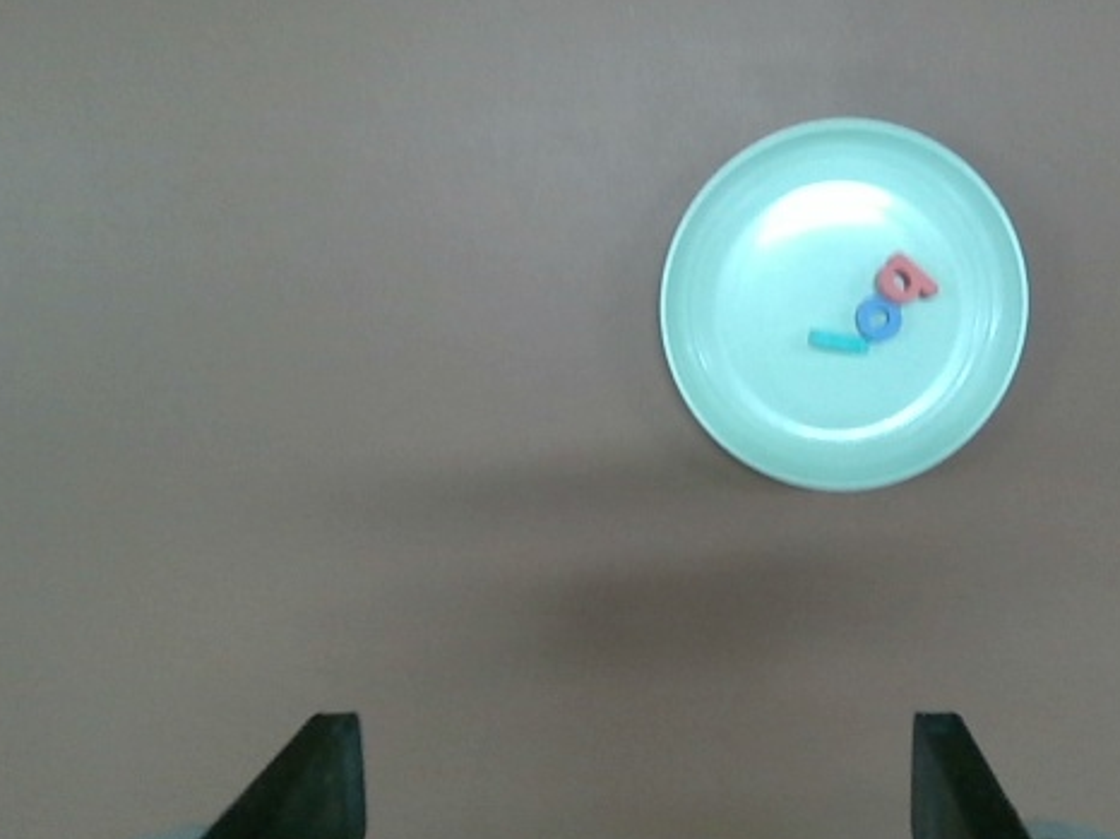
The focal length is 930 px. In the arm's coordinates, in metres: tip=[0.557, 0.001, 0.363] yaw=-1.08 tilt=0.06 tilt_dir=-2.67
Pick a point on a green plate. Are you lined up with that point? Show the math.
Green plate: at (784, 239)
Spot straight below the gripper: (681, 401)
Gap right in the picture ~ 0.058 m
Gap up in the picture ~ 0.086 m
Picture right, in the arm's axes = (cos(yaw), sin(yaw)) = (cos(-1.08), sin(-1.08)) = (0.471, -0.882)
Picture up, in the arm's axes = (-sin(yaw), cos(yaw)) = (0.882, 0.471)
Move = gap right * picture right + gap up * picture up = 0.058 * (0.471, -0.882) + 0.086 * (0.882, 0.471) = (0.103, -0.011) m
Goal = tip + move = (0.557, 0.001) + (0.103, -0.011) = (0.660, -0.010) m
Length of the move = sqrt(0.103**2 + (-0.011)**2) = 0.104 m
Lined up (within 0.02 m)? 0.104 >= 0.02, so no
